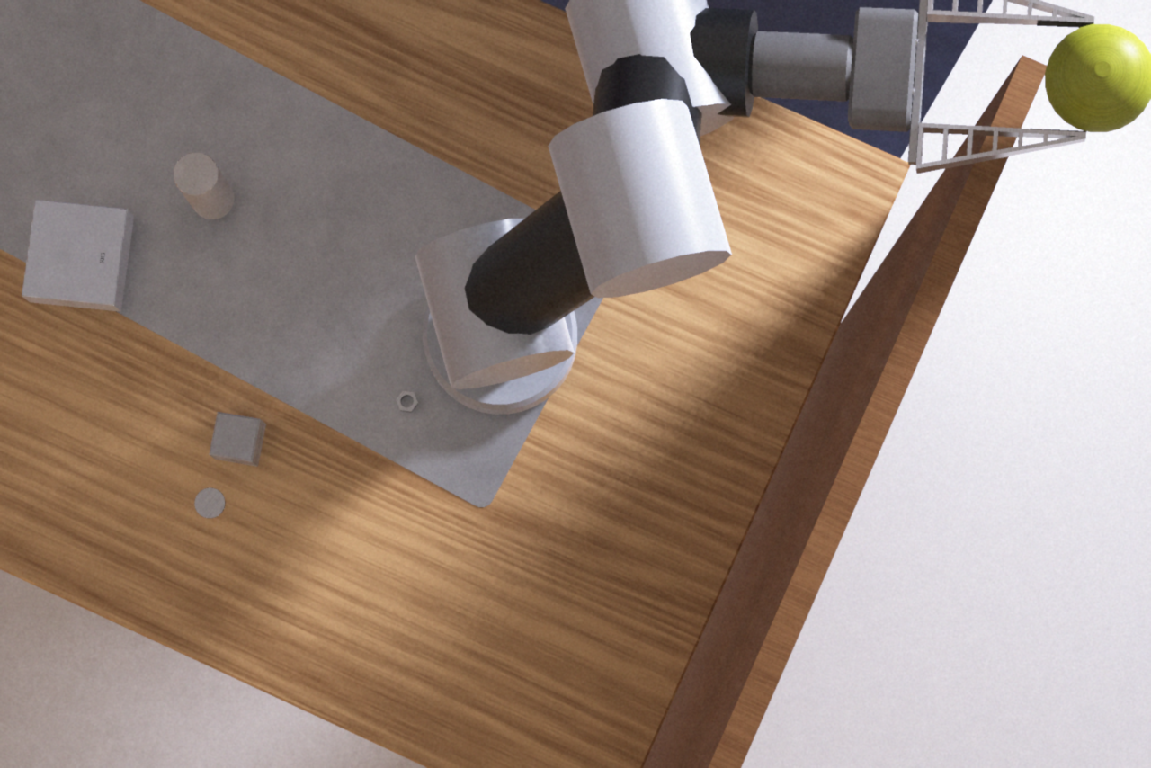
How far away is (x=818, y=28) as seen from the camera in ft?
7.370

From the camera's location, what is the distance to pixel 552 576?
1826mm

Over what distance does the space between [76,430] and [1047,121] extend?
1.429 metres

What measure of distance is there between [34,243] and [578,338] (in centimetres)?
45.5

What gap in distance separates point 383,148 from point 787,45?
0.469 m

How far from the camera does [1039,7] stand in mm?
1516

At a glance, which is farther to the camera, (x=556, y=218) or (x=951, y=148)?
(x=951, y=148)

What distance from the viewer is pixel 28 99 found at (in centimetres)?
188.5

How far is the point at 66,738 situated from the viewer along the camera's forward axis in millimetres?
2679

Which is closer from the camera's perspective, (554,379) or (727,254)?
(727,254)

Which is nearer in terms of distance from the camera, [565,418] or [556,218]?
[556,218]

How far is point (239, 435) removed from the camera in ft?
5.929

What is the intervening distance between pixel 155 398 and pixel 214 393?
0.162 ft

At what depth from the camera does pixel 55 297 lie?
6.001 ft

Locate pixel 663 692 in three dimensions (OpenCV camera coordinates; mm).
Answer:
(71, 251, 1812)

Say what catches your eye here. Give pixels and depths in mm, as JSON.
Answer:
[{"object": "coin", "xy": [209, 503], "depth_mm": 1833}, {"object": "cube", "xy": [237, 439], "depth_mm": 1807}]

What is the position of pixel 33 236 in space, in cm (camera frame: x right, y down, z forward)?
(-44.6, -12.1, 183.7)

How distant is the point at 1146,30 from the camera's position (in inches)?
110.69
